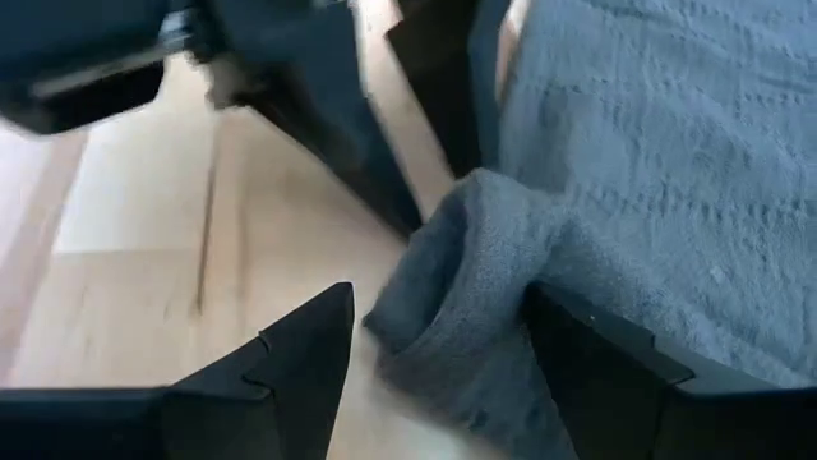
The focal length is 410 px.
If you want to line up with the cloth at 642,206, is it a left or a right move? right
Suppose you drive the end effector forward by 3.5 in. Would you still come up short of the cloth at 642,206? nope
